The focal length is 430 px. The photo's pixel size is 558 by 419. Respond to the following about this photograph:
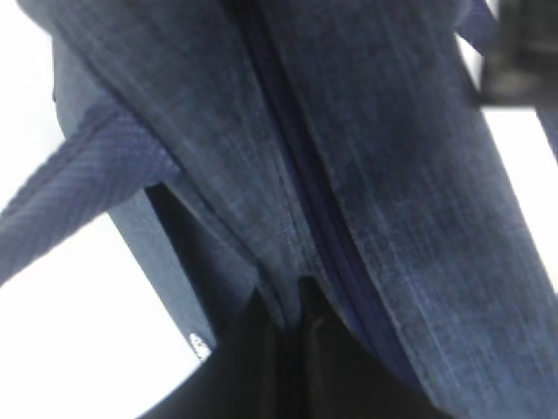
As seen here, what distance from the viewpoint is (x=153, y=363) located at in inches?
11.20

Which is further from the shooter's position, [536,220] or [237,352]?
[536,220]

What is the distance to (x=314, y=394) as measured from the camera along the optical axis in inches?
2.67

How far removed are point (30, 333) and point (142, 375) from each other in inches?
2.91

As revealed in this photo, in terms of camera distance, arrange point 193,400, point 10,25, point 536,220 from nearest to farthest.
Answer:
point 193,400
point 10,25
point 536,220

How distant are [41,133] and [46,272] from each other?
0.085 metres

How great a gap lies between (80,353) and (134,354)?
0.033 meters

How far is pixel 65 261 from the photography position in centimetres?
26.8

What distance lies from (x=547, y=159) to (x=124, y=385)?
1.173 feet

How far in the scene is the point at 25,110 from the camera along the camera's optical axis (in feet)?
0.842

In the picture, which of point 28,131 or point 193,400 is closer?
point 193,400

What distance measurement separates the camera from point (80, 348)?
275 mm

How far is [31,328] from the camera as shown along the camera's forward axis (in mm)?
268

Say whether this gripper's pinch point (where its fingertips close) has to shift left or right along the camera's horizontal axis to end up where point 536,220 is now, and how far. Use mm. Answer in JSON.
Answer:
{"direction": "right", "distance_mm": 206}

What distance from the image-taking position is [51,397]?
0.273m

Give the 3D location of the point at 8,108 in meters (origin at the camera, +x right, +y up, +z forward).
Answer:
(-0.159, 0.051, 0.255)

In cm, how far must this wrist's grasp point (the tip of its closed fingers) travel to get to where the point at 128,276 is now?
18.6

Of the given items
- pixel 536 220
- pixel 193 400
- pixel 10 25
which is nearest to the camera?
pixel 193 400

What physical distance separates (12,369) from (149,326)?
84 millimetres

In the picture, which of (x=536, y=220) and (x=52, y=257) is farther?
(x=536, y=220)

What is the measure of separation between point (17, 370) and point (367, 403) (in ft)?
0.918

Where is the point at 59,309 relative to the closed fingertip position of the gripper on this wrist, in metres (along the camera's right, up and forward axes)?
(-0.140, -0.036, 0.150)

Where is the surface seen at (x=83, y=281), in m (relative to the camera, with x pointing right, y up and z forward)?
(-0.123, -0.054, 0.271)

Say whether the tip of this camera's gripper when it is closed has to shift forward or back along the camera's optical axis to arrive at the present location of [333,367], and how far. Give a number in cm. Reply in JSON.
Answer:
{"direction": "back", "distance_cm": 4.5}

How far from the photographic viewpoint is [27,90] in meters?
0.256

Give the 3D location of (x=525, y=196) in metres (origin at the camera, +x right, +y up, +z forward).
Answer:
(0.197, -0.001, 0.347)

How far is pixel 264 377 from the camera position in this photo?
0.237ft
